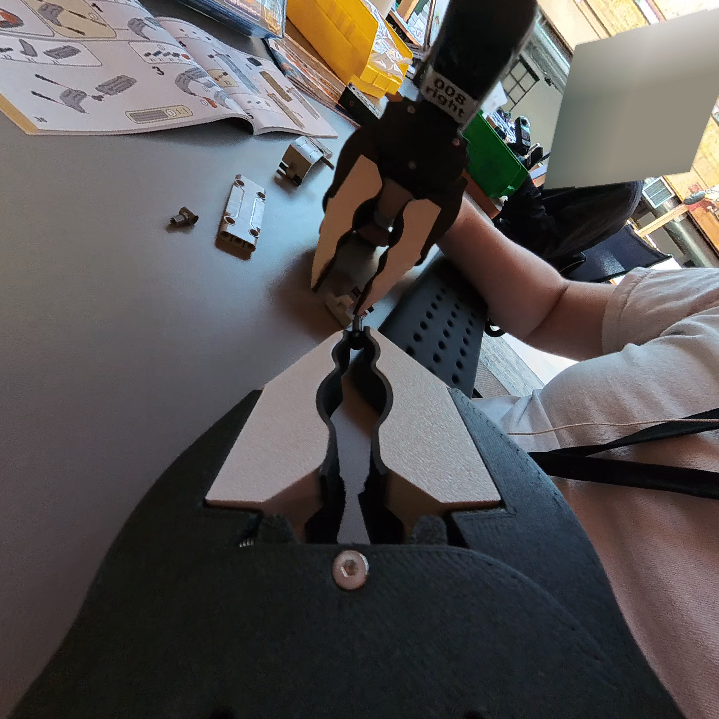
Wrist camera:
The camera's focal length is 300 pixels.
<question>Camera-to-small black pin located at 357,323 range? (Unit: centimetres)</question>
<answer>15 centimeters.</answer>
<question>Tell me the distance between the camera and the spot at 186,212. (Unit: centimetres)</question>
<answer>18 centimeters.</answer>
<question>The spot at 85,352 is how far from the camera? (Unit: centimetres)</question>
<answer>12 centimeters.</answer>
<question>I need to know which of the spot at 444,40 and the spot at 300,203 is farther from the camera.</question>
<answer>The spot at 300,203.</answer>
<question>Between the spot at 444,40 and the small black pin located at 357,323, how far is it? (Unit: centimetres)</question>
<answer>17 centimeters.</answer>
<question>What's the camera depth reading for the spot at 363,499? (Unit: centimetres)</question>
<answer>16 centimeters.</answer>
